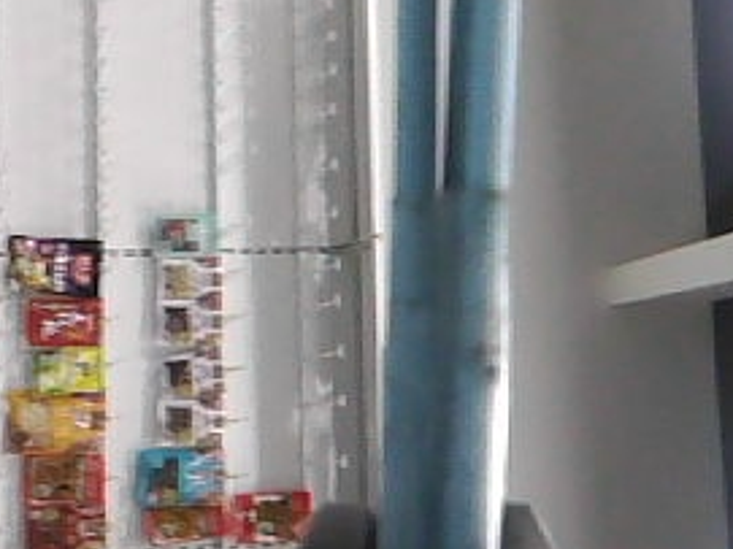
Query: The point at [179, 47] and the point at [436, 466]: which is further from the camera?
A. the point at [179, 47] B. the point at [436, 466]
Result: A. the point at [179, 47]
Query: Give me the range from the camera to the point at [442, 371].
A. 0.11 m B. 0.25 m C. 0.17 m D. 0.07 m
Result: A. 0.11 m
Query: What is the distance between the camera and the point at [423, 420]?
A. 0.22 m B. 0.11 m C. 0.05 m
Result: B. 0.11 m
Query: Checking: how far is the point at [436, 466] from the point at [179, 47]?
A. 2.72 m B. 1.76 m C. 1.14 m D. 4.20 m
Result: D. 4.20 m
